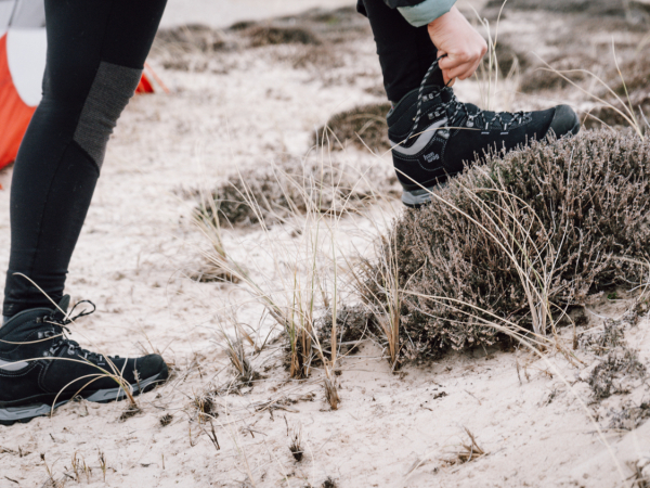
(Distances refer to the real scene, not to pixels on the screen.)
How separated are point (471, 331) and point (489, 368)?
115mm

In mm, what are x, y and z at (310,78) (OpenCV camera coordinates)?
(-206, -2338, 7803)

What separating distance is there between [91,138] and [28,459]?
0.96m

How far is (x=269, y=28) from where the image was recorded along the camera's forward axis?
442 inches

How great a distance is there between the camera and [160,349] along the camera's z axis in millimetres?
2221

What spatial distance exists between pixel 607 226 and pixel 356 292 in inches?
34.8

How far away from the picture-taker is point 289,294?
7.83 ft

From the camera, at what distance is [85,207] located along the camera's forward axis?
5.61 feet

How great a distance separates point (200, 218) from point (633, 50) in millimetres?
7135

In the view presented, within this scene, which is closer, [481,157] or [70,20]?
[70,20]

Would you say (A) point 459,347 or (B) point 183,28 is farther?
(B) point 183,28

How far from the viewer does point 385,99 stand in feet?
20.7

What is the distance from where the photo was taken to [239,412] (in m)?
1.66

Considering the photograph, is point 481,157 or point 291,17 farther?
point 291,17

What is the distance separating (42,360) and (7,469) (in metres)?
0.34

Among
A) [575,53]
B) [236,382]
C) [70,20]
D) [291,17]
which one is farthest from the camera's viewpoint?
[291,17]

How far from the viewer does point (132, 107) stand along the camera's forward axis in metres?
6.30

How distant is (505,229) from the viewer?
1740mm

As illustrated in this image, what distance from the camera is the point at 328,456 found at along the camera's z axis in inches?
55.7

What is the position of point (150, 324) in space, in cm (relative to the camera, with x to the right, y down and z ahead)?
(-78, 36, 248)

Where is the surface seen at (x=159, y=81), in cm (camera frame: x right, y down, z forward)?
(-206, -202, 688)

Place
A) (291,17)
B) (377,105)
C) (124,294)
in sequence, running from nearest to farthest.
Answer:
1. (124,294)
2. (377,105)
3. (291,17)

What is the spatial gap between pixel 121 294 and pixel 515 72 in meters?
6.15
